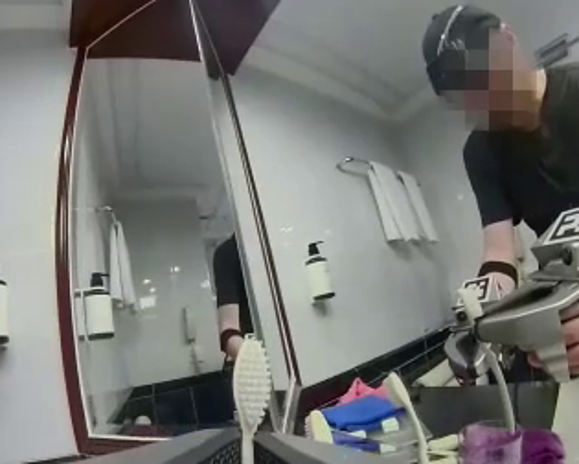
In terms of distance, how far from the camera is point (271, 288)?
715mm

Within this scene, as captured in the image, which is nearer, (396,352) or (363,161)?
(396,352)

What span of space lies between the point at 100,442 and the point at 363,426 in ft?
1.55

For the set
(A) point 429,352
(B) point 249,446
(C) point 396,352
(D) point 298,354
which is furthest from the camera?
(A) point 429,352

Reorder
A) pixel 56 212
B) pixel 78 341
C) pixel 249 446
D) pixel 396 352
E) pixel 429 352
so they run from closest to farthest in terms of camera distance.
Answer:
1. pixel 249 446
2. pixel 78 341
3. pixel 56 212
4. pixel 396 352
5. pixel 429 352

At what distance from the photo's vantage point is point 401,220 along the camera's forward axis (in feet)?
3.93

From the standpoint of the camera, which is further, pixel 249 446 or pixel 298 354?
pixel 298 354

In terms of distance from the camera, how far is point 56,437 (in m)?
0.30

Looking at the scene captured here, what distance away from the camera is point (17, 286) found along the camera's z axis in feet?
1.21

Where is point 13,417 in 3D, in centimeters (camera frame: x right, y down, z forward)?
(-48.2, 30.2, 27.1)

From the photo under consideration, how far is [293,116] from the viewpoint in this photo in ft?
3.69

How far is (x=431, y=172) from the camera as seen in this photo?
5.140ft

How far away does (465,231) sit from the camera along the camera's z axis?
1.41m

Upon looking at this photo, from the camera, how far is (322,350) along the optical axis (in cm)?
73.7

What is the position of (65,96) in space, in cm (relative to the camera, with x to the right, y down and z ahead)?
(-56.6, -38.8, 58.1)

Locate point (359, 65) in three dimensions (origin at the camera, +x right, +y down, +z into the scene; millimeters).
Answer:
(361, -844, 1355)

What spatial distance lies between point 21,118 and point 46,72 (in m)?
0.19

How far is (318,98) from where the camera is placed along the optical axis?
1.32 meters

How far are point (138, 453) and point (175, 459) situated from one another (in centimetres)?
1.3

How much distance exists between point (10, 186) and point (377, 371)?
3.759 feet

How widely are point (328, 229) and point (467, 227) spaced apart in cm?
93.3

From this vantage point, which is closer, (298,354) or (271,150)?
(298,354)

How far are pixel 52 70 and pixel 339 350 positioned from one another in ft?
3.81
